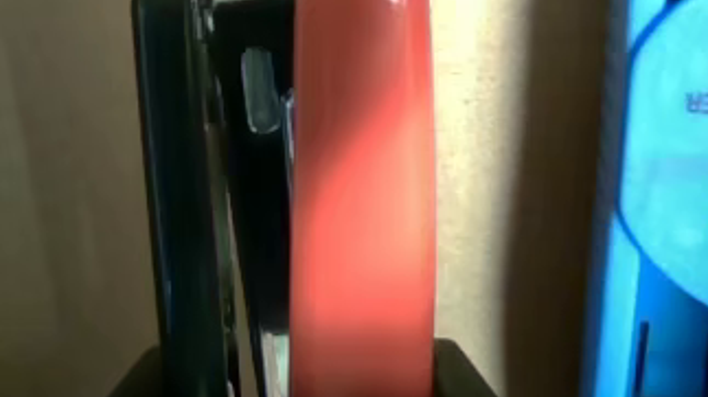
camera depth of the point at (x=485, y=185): 5.5 in.
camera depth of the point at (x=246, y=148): 3.0 in.
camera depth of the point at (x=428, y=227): 2.9 in.
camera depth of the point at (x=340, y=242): 2.8 in.
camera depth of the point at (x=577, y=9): 4.9 in.
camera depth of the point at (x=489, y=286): 5.7 in.
